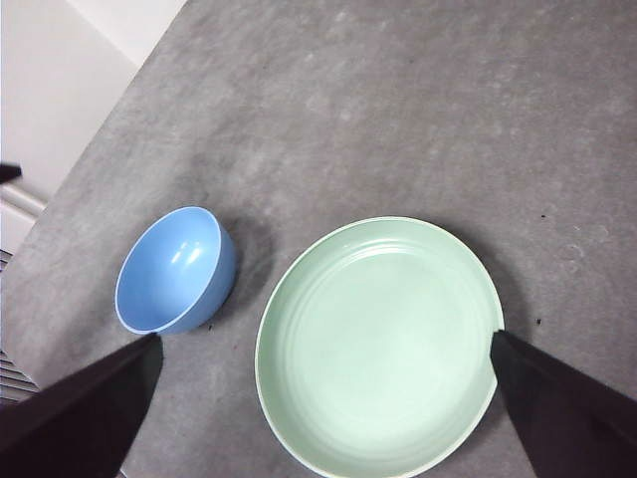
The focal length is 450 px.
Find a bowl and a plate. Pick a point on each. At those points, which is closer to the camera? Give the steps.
Bowl: at (174, 272), depth ≈ 50.4 cm
Plate: at (378, 344), depth ≈ 35.2 cm
Compare the depths: 35.2 < 50.4
Answer: plate
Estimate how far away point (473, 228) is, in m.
0.366
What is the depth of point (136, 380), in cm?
10.8
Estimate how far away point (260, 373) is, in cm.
36.3
